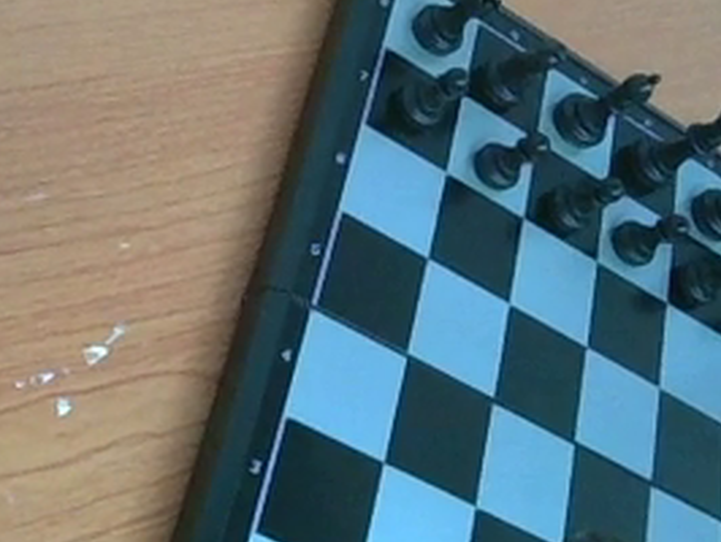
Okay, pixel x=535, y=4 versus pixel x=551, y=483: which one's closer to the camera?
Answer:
Pixel x=551, y=483
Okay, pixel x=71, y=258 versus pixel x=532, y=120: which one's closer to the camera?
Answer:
Pixel x=71, y=258
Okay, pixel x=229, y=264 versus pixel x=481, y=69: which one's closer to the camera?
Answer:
Pixel x=229, y=264
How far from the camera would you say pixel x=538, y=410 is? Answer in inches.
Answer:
13.0 inches
